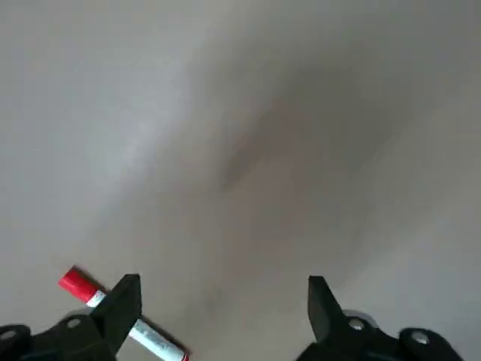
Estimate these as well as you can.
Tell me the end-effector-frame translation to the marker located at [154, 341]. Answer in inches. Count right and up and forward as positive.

[-3.0, -4.4, 4.0]

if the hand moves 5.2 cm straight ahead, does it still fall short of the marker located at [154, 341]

Yes

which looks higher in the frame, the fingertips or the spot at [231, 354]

The fingertips

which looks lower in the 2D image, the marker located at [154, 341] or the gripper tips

The marker located at [154, 341]

